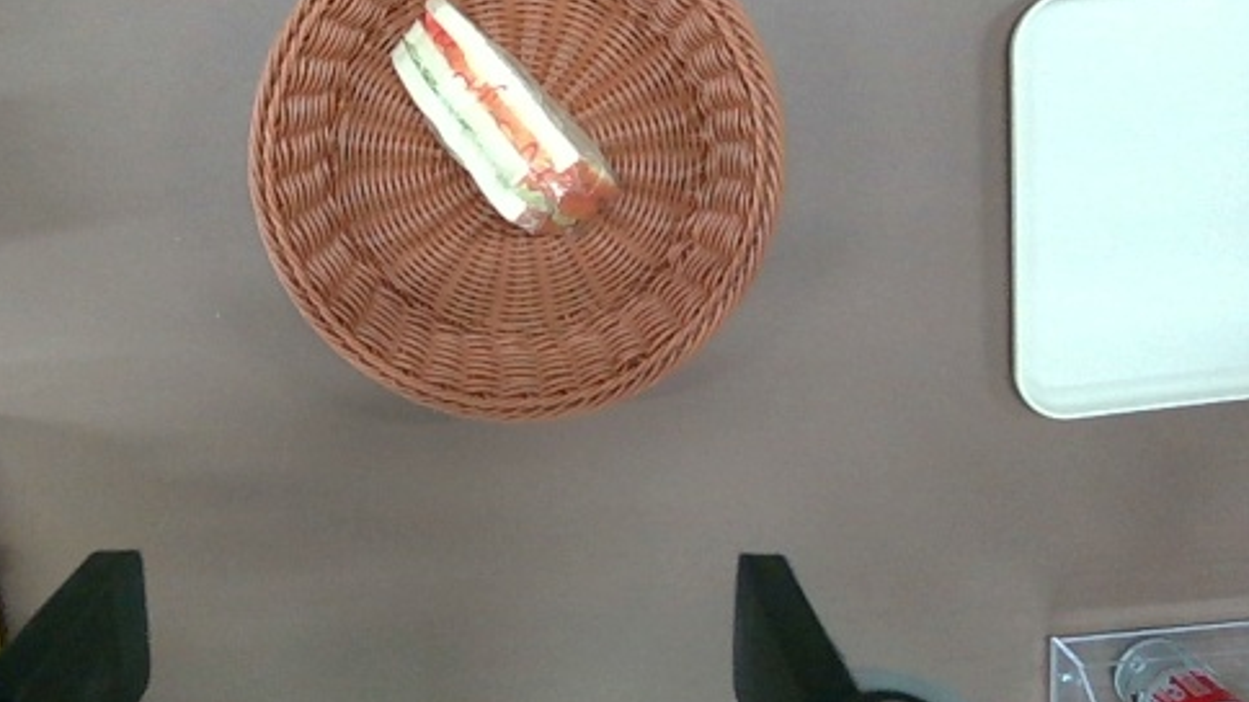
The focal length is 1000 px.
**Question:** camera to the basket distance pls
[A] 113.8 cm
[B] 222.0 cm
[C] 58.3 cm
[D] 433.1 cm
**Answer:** C

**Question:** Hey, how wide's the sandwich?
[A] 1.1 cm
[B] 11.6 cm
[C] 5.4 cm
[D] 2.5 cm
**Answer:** C

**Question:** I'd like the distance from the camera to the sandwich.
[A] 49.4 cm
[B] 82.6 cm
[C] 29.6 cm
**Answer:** A

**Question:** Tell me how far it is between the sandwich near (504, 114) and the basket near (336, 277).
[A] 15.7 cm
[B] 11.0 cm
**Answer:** A

